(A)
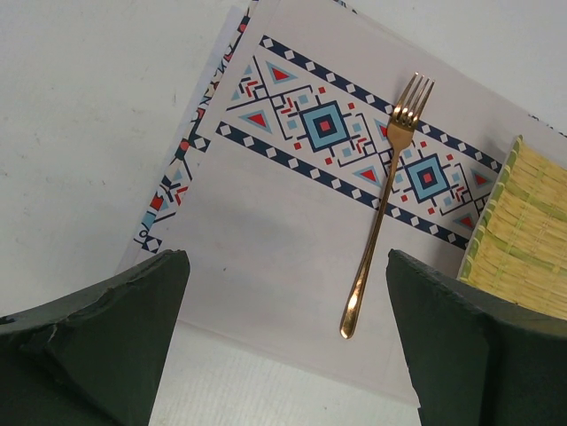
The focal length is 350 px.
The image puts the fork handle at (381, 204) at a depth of 0.275 m.
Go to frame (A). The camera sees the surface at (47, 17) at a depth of 0.231 m.
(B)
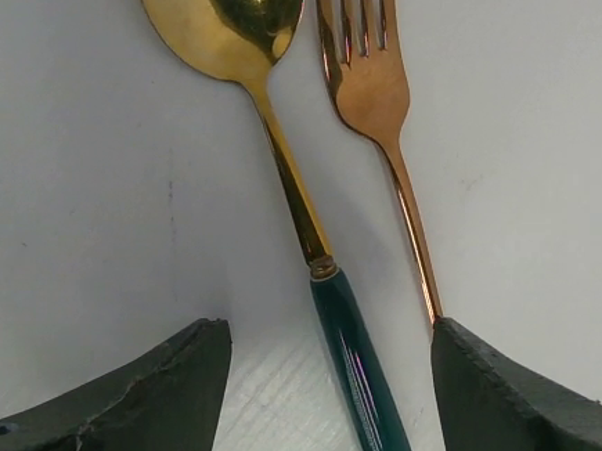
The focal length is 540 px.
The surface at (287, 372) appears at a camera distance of 0.161 m.
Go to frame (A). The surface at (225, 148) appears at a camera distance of 0.251 m.
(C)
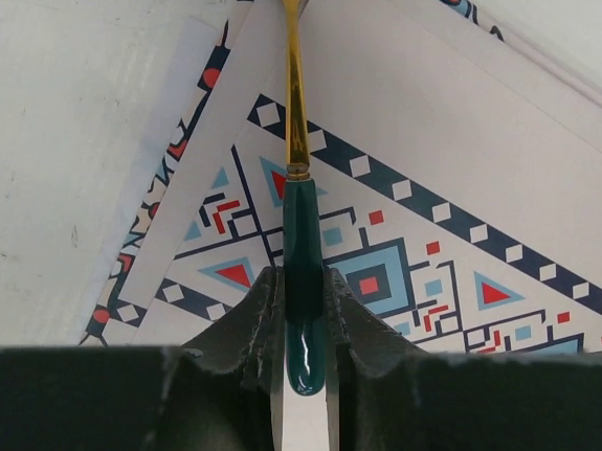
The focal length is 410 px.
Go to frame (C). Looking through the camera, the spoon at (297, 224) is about 0.140 m away.
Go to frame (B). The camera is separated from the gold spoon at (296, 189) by 0.149 m.
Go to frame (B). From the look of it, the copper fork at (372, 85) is 0.152 m from the camera.
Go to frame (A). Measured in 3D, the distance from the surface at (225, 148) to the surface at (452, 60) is 0.220 m.
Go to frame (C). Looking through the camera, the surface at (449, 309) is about 0.170 m away.
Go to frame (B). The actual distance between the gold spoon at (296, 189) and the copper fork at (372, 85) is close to 0.036 m.
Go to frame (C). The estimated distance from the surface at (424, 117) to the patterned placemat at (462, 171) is 0.026 m.
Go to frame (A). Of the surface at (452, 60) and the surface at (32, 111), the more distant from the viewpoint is the surface at (452, 60).
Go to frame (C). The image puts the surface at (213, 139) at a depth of 0.141 m.
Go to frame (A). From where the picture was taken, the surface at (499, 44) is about 0.322 m away.
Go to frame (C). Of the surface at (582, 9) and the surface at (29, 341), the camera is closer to the surface at (582, 9).
